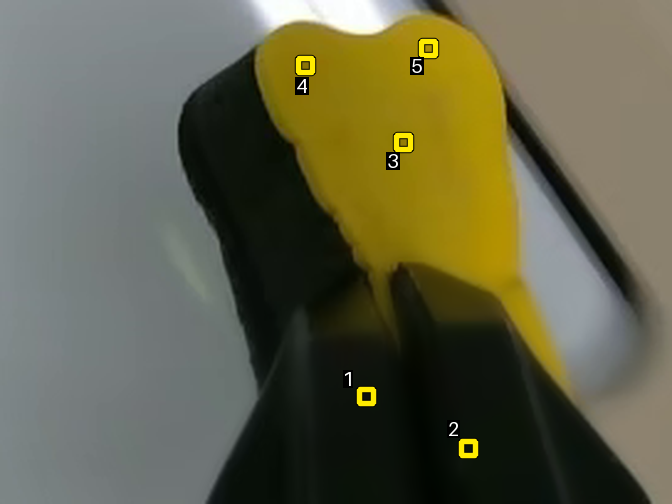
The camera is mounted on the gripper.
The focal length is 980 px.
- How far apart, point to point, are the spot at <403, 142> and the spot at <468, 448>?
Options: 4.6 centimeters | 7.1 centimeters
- 4.6 centimeters
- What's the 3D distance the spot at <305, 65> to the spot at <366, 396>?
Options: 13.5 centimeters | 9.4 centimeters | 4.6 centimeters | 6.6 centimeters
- 4.6 centimeters
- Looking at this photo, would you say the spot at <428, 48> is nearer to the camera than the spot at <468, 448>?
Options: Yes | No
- No
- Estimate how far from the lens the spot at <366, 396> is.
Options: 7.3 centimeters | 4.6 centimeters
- 7.3 centimeters
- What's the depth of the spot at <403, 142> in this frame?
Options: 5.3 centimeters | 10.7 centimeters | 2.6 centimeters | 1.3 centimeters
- 10.7 centimeters
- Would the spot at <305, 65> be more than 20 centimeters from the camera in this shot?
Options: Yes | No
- No
